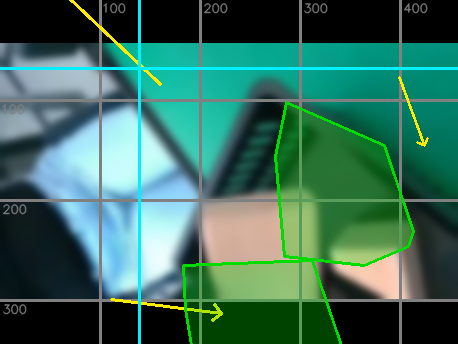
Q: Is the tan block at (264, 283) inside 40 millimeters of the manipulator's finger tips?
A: Yes
